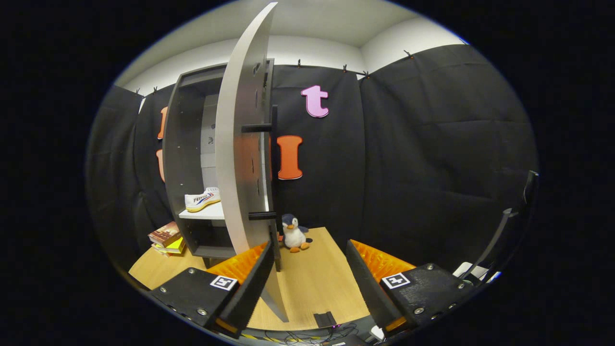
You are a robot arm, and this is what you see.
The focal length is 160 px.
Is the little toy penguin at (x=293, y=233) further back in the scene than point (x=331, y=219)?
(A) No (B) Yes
A
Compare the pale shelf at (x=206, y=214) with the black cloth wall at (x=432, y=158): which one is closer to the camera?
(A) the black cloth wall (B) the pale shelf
B
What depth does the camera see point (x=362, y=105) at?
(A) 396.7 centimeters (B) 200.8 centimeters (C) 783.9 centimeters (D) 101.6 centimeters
D
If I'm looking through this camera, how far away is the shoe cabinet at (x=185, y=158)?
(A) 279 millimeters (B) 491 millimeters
B
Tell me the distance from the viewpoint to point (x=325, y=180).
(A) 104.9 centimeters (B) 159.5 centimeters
A
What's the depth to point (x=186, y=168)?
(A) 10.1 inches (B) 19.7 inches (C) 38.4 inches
B
